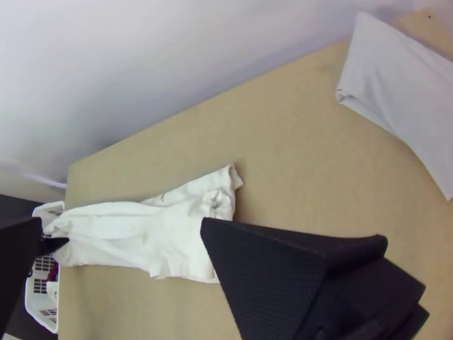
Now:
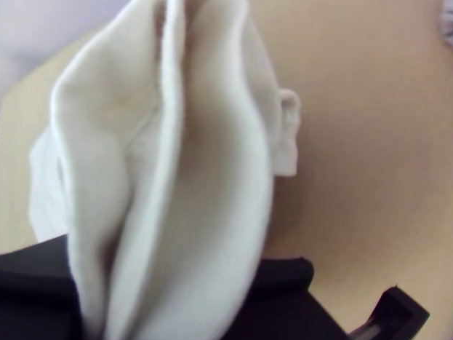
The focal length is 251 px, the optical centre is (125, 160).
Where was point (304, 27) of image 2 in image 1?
[267, 120]
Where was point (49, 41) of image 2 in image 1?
[115, 126]
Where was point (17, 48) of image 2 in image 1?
[89, 129]
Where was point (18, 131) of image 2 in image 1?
[93, 189]
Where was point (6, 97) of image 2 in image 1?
[73, 166]
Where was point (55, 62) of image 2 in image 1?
[128, 142]
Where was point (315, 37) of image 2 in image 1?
[272, 124]
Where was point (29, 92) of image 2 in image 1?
[103, 162]
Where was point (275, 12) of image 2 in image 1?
[255, 114]
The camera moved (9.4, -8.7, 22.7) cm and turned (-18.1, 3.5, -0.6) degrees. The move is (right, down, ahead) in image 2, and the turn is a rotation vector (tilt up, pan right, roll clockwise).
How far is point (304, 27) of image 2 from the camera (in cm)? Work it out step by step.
Same point in image 1: (267, 120)
Lens distortion: too large to triangulate
Depth ≈ 13.0 cm
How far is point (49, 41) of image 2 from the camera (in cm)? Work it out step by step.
Same point in image 1: (115, 126)
Lens distortion: too large to triangulate
Depth ≈ 50.8 cm
